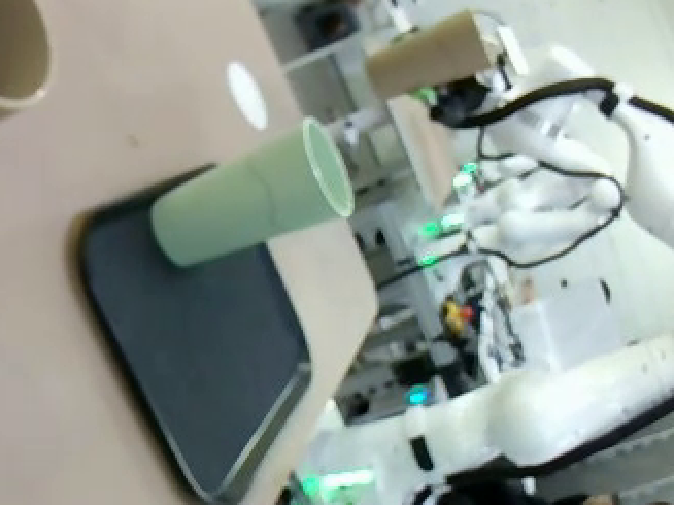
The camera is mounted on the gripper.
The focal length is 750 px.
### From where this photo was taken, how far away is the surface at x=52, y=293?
about 48.3 cm

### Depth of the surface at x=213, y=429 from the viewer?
about 60.8 cm

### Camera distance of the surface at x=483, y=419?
about 105.7 cm

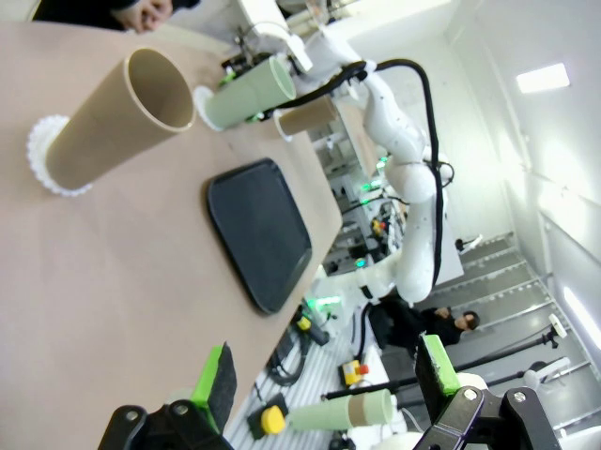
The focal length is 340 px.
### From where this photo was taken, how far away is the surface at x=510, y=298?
about 402.9 cm

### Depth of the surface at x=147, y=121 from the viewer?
about 23.3 cm

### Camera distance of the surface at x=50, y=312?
about 24.9 cm

